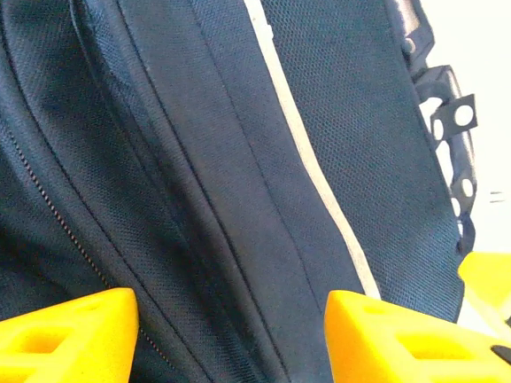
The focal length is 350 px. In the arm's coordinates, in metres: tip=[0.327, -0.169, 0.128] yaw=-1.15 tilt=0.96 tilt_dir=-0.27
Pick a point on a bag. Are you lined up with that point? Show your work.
Bag: at (190, 191)
Spot straight below the gripper: (196, 302)
Error right in the picture ≈ -0.010 m
Error up in the picture ≈ 0.032 m
Picture right, in the arm's axes = (cos(yaw), sin(yaw)) = (cos(-1.15), sin(-1.15)) = (0.408, -0.913)
Picture up, in the arm's axes = (-sin(yaw), cos(yaw)) = (0.913, 0.408)
Move = error right * picture right + error up * picture up = -0.010 * (0.408, -0.913) + 0.032 * (0.913, 0.408) = (0.025, 0.022) m
Target = tip + move = (0.327, -0.169) + (0.025, 0.022) = (0.352, -0.147) m
Distance to move = sqrt(0.025^2 + 0.022^2) = 0.033 m
Lined up (within 0.02 m)? 0.033 >= 0.02, so no
